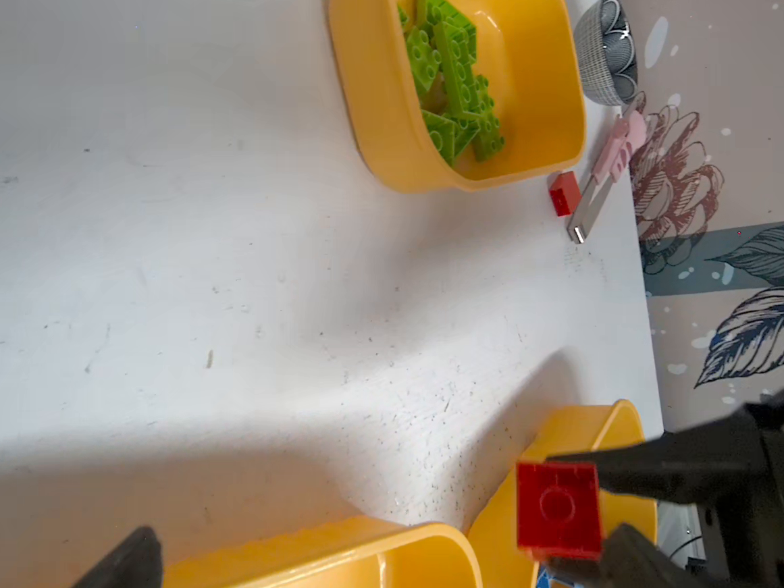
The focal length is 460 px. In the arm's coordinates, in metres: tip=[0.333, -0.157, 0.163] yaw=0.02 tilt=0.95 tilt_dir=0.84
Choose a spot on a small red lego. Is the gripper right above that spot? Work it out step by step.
Small red lego: pixel (562, 530)
Spot straight below the gripper: (141, 457)
Error right in the image ≈ 0.114 m
Error up in the image ≈ -0.023 m
Image right, in the arm's axes = (cos(yaw), sin(yaw)) = (cos(0.02), sin(0.02)) = (1.000, 0.020)
Image up, in the arm's axes = (-sin(yaw), cos(yaw)) = (-0.020, 1.000)
Move = error right × image right + error up × image up = 0.114 × (1.000, 0.020) + (-0.023) × (-0.020, 1.000) = (0.114, -0.021) m
Goal = tip + move = (0.333, -0.157) + (0.114, -0.021) = (0.447, -0.178) m
Length of the move = √(0.114² + (-0.021)²) = 0.116 m
Lined up (within 0.02 m)? 0.116 ≥ 0.02, so no
